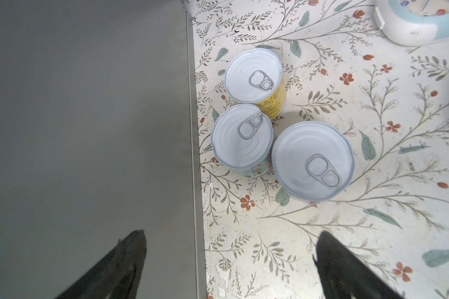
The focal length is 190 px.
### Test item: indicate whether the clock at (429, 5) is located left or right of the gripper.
Right.

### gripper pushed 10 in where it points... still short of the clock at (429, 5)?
Nope.

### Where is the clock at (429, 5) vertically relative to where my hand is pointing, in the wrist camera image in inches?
Up by 4.5 in.

